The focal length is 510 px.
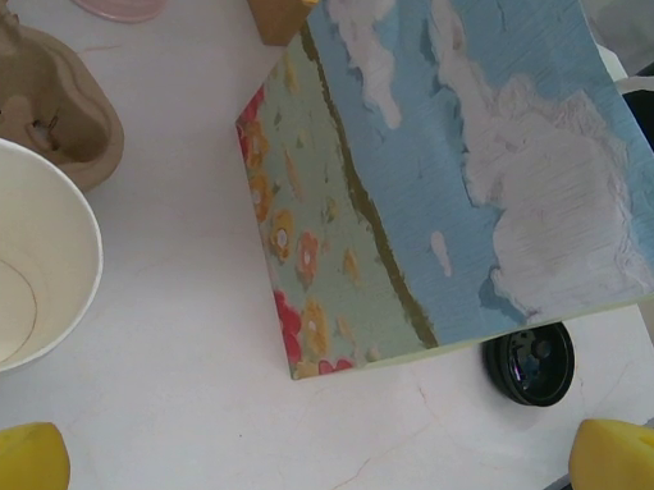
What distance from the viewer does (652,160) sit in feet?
0.533

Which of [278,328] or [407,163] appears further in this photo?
[278,328]

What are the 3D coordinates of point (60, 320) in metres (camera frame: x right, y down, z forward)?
(-0.111, 0.031, 0.204)

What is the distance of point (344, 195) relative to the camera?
0.956ft

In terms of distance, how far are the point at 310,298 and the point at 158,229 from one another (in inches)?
4.47

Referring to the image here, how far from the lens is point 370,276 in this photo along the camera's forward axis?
27.8 cm

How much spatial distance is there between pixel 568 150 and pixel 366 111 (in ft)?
0.378

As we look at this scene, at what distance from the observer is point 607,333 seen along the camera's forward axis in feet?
2.038

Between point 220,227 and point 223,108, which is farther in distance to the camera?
point 223,108

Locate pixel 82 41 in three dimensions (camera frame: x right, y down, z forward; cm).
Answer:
(-17.3, -14.4, 35.2)

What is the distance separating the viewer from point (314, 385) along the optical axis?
14.50 inches

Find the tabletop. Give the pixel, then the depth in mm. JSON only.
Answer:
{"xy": [193, 442], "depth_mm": 307}

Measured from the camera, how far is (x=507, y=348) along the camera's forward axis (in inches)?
18.20

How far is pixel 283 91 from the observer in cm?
34.2

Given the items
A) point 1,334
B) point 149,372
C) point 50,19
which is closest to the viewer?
point 1,334

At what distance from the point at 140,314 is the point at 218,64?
0.717 ft

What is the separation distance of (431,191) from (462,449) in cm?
28.6

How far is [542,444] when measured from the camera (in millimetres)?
488

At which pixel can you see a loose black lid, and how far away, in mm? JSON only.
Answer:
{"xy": [529, 363], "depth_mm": 484}
